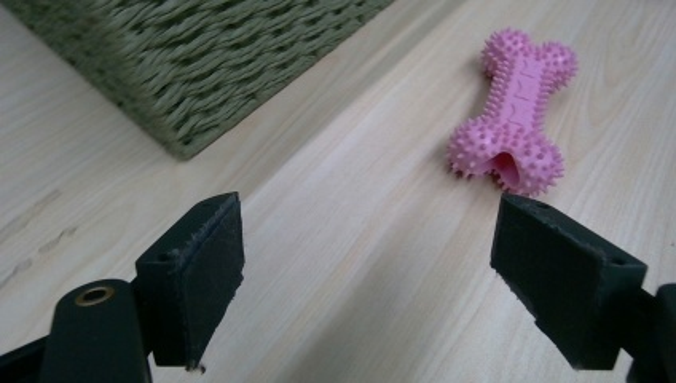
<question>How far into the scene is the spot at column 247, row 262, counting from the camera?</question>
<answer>17.1 centimetres</answer>
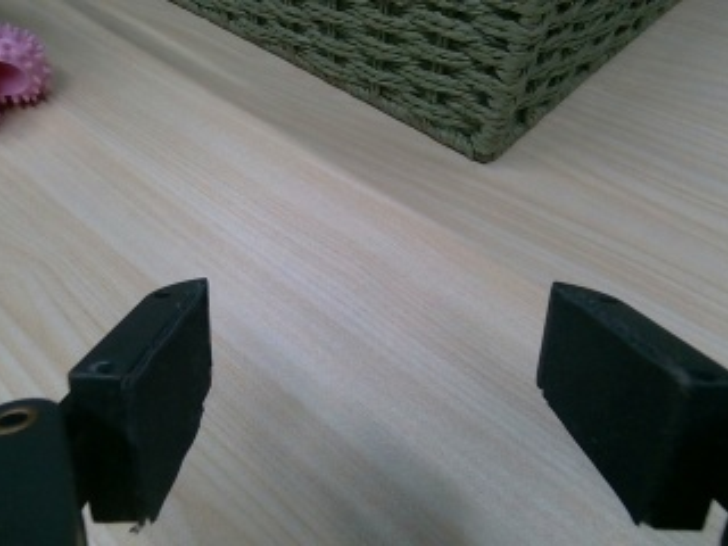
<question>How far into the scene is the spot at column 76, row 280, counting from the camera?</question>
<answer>16.2 centimetres</answer>
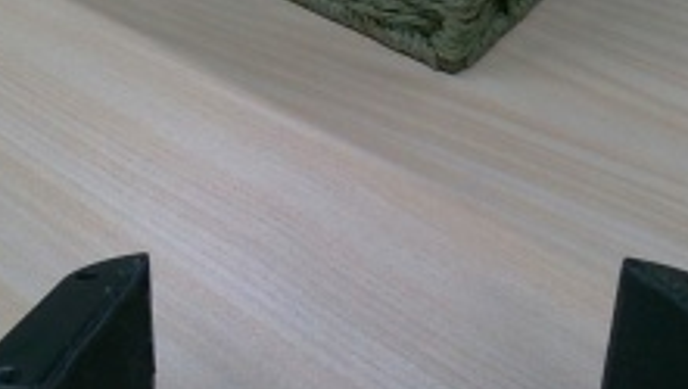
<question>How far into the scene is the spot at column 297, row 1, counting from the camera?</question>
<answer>22.5 centimetres</answer>
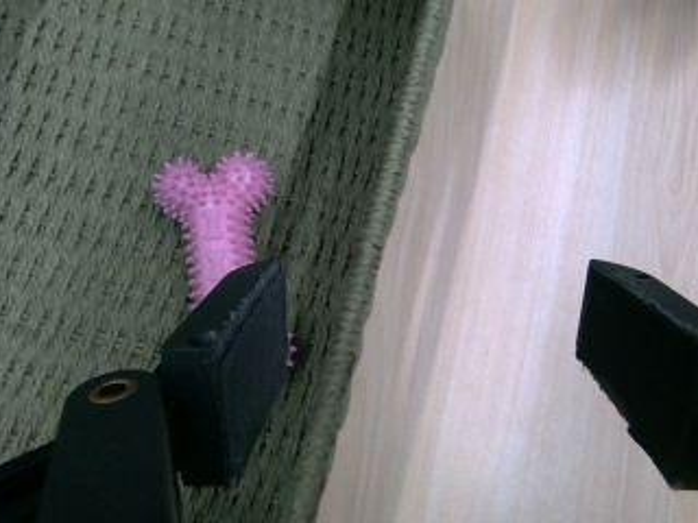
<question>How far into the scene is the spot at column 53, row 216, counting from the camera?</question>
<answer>26.8 centimetres</answer>
